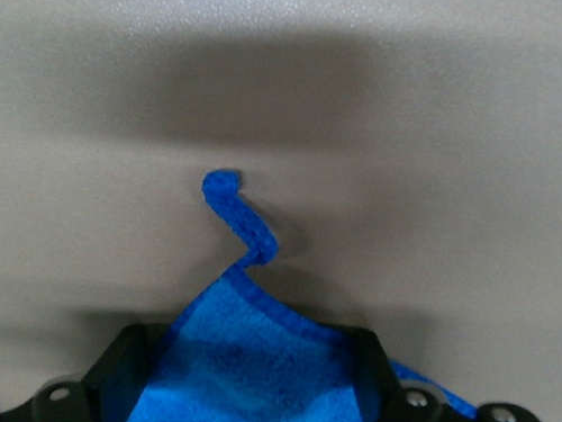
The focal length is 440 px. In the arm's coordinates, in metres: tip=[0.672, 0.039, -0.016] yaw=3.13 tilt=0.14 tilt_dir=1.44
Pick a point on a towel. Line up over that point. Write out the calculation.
Towel: pixel (250, 378)
Going straight down, the gripper lands at: (252, 344)
Gap right in the picture ~ 0.001 m
Gap up in the picture ~ 0.008 m (measured in the arm's xy plane; from this camera angle, the point appears below the landing spot)
Picture right, in the arm's axes = (cos(yaw), sin(yaw)) = (cos(3.13), sin(3.13)) = (-1.000, 0.012)
Picture up, in the arm's axes = (-sin(yaw), cos(yaw)) = (-0.012, -1.000)
Move = gap right * picture right + gap up * picture up = 0.001 * (-1.000, 0.012) + 0.008 * (-0.012, -1.000) = (-0.001, -0.008) m
Target = tip + move = (0.672, 0.039) + (-0.001, -0.008) = (0.671, 0.031) m
Length of the move = sqrt((-0.001)**2 + (-0.008)**2) = 0.008 m
Lined up already (within 0.02 m)? 0.008 < 0.02, so yes
